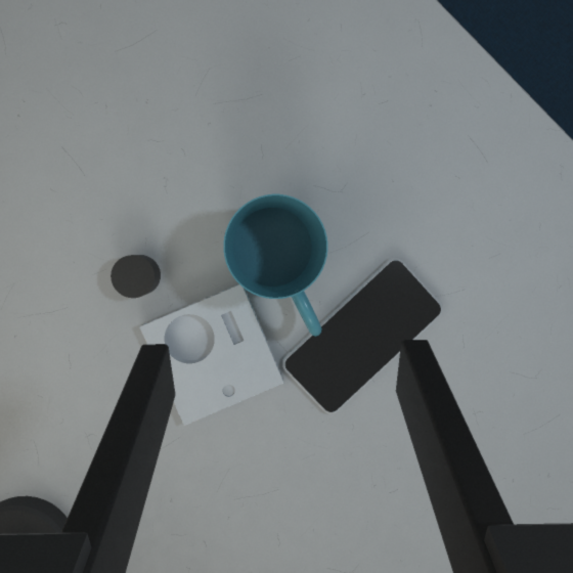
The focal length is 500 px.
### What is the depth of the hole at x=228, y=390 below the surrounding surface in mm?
3

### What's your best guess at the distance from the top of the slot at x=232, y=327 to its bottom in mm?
6

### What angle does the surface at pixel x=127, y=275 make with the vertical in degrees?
90

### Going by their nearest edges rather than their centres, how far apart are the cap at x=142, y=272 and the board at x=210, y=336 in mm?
23

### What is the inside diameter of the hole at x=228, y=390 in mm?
11

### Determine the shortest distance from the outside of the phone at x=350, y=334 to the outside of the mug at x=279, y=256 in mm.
23

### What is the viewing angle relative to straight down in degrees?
5

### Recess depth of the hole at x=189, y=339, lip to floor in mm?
13

